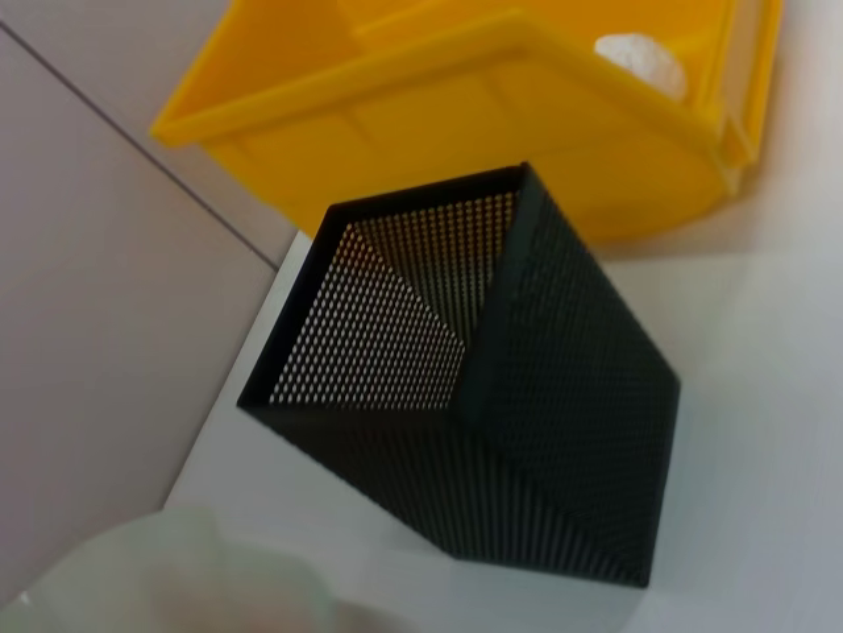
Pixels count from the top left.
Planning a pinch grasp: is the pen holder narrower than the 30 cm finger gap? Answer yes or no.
yes
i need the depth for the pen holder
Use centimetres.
17 cm
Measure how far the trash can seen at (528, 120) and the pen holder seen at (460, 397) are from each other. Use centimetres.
13 cm
